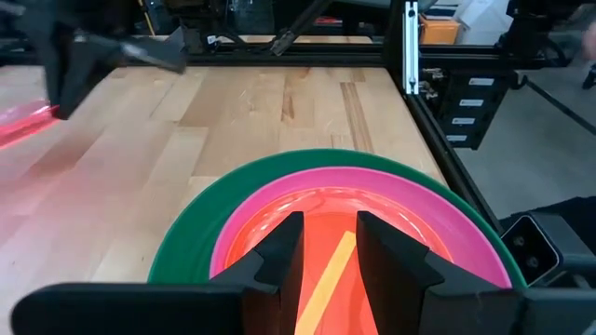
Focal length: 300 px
For the spot at pixel (554,44) and the orange plate at (320,232), whose distance to the camera is larger?

spot at pixel (554,44)

For the spot at pixel (231,189) and the spot at pixel (208,173), whose distance to the camera is larger?

spot at pixel (208,173)

For the dark-green plate at (201,236) and the spot at pixel (300,251), whose distance to the camera is larger?

dark-green plate at (201,236)

For the magenta plate at (223,245) and the spot at pixel (379,46), whose distance to the camera is larger?

spot at pixel (379,46)

For the spot at pixel (343,62) and the spot at pixel (557,124), whose distance to the camera is larger?

spot at pixel (557,124)

Straight-line distance, the magenta plate at (223,245) to the spot at pixel (343,62) in metres? Number only.

0.448

What is the direct line distance between the orange plate at (320,232) and the spot at pixel (379,46) in metres? Number only.

0.465

